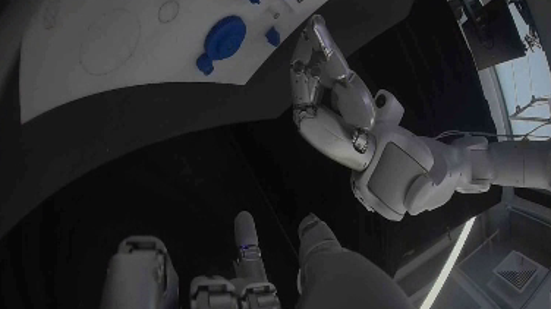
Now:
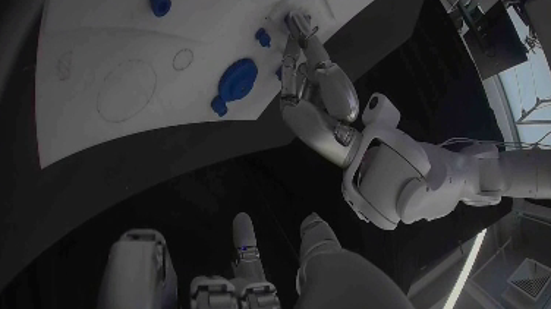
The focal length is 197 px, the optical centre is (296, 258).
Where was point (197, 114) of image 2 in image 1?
[181, 72]
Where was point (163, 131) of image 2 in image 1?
[146, 88]
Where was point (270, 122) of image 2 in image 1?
[259, 89]
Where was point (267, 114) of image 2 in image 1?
[256, 80]
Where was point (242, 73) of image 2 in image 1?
[230, 31]
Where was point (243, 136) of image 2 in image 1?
[231, 102]
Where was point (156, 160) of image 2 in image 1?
[138, 120]
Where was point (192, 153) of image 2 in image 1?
[177, 115]
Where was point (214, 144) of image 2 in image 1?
[200, 107]
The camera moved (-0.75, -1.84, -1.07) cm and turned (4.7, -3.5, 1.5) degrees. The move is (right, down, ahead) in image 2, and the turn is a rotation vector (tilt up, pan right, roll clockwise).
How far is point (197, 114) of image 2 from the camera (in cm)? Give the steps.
Same point in image 1: (181, 72)
Lens distortion: too large to triangulate
Depth ~ 23.5 cm
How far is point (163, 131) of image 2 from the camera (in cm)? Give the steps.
Same point in image 1: (146, 88)
Lens distortion: too large to triangulate
Depth ~ 21.0 cm
